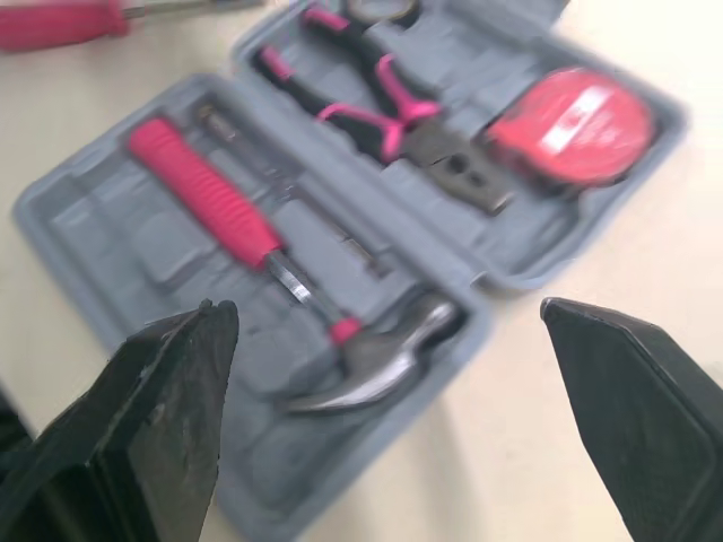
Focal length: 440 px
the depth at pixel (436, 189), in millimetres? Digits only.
194

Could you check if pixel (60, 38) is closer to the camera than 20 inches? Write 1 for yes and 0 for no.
1

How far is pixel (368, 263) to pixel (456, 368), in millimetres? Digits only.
55

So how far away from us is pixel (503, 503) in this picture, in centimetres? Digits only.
15.6

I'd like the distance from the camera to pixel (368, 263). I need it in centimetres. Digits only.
18.3

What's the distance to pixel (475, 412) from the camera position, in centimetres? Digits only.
16.8

